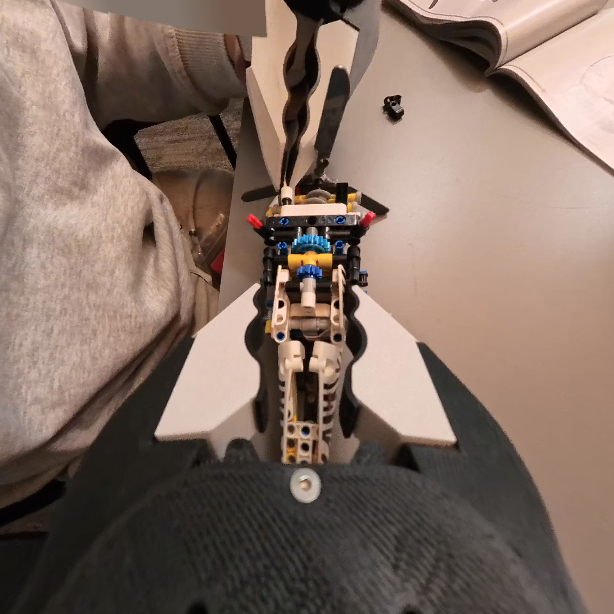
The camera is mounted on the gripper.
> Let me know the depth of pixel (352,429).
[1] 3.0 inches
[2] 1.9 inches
1
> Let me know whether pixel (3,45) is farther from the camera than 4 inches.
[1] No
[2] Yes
2
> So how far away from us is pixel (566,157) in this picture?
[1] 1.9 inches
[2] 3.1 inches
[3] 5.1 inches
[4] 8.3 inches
4
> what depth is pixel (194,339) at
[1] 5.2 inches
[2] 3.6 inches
2
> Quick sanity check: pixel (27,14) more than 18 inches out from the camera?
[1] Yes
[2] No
2
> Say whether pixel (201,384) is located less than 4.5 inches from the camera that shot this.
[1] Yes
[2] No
1
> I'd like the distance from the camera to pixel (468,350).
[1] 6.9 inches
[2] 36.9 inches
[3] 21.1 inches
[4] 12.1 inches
1
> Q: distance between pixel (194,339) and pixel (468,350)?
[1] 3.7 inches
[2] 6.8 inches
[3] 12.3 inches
2
